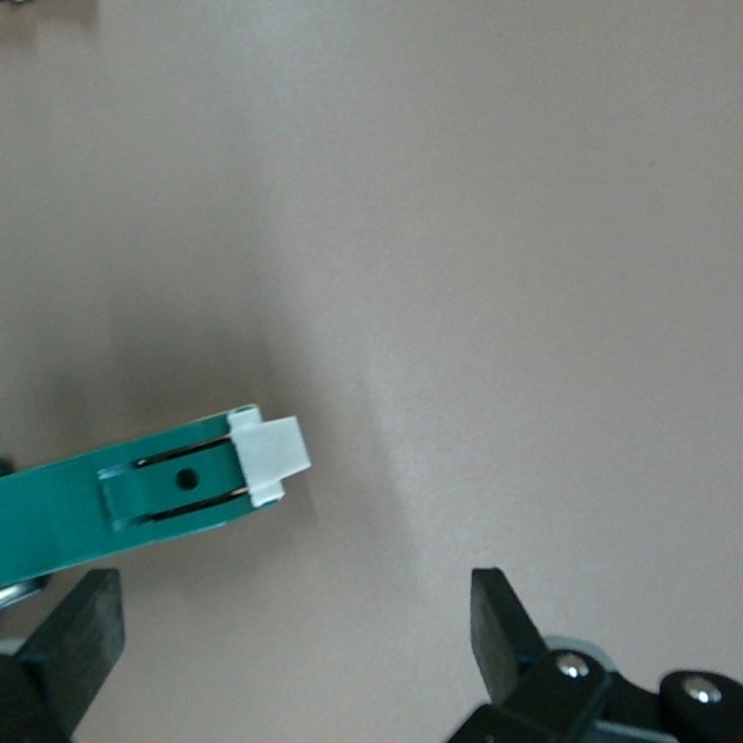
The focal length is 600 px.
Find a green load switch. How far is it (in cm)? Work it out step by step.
Location: (192, 479)
Endpoints: (128, 442), (156, 540)
Size in the image = sqrt((156 - 128)**2 + (540 - 442)**2) = 102 px
Actual size ~ 4.2 cm
Depth = focal length * actual size / size in the image = 600 * 4.2 / 102 = 24.7 cm
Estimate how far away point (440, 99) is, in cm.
29.1
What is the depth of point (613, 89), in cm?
29.4
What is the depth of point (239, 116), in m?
0.287
